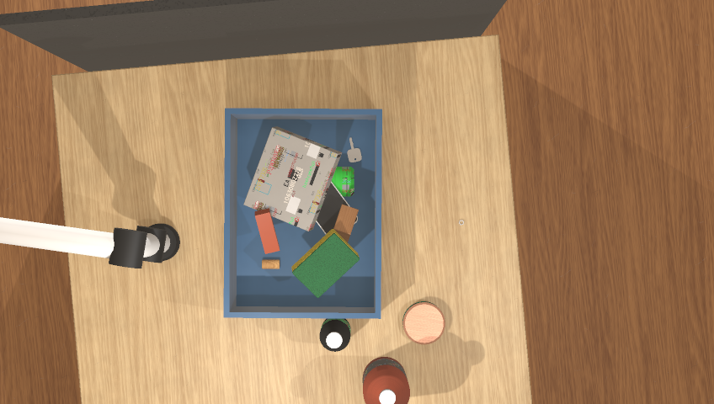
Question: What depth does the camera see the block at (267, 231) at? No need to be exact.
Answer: 2.9 metres

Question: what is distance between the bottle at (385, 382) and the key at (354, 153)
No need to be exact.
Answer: 0.5 metres

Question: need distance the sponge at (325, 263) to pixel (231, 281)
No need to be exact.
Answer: 0.2 metres

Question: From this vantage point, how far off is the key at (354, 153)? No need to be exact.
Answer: 3.0 metres

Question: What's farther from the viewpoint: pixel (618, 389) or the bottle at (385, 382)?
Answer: pixel (618, 389)

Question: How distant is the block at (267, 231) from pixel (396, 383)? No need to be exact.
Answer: 0.4 metres

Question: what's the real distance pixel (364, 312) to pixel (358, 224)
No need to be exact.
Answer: 0.2 metres

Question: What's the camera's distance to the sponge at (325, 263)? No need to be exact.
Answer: 2.9 metres

